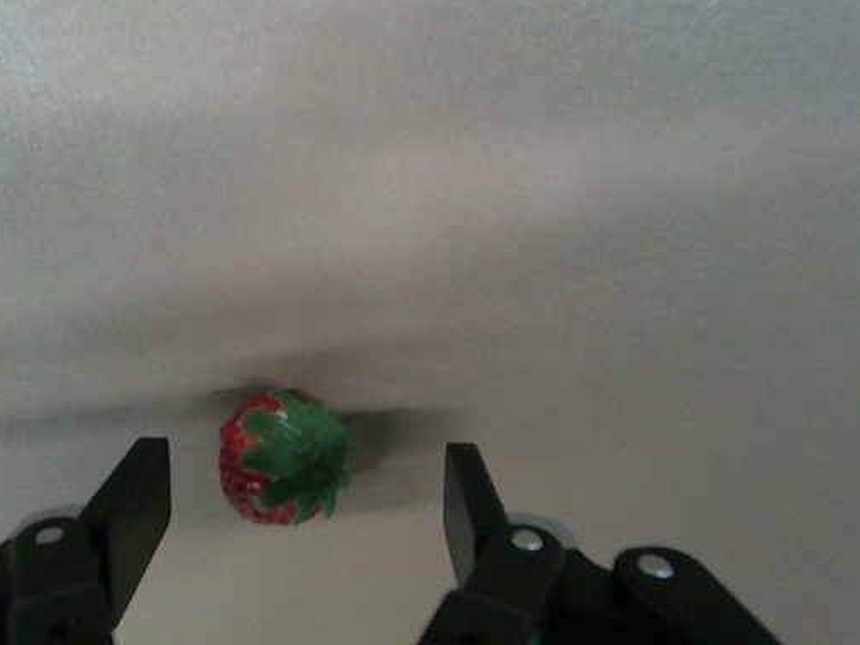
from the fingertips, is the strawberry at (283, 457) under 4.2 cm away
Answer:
Yes
